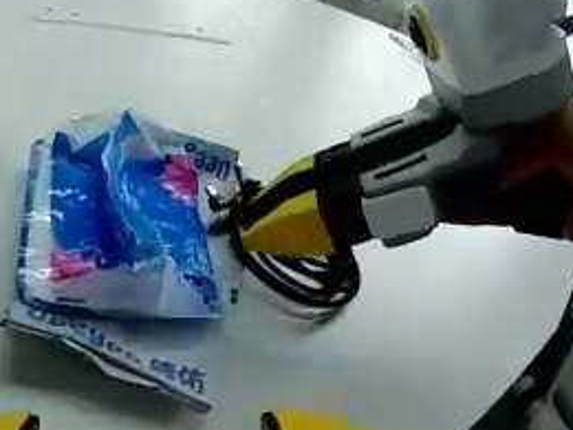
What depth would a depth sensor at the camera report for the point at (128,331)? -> 20.8cm
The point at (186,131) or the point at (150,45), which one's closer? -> The point at (186,131)
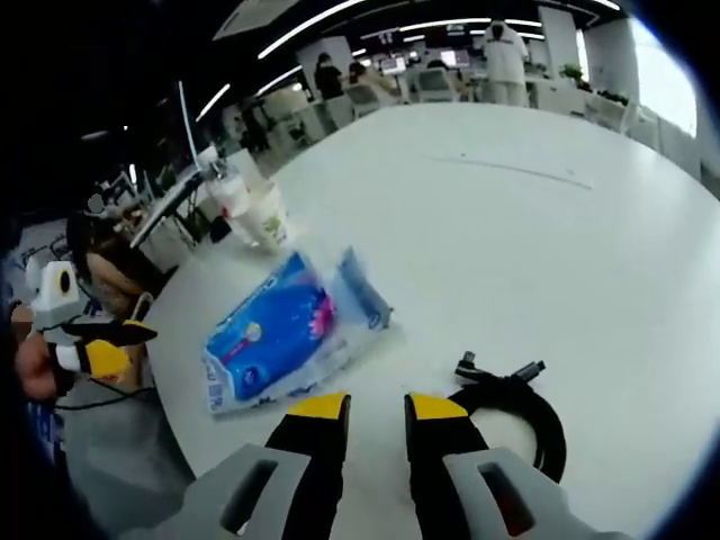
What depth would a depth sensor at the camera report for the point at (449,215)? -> 26.4cm
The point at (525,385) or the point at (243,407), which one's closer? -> The point at (525,385)
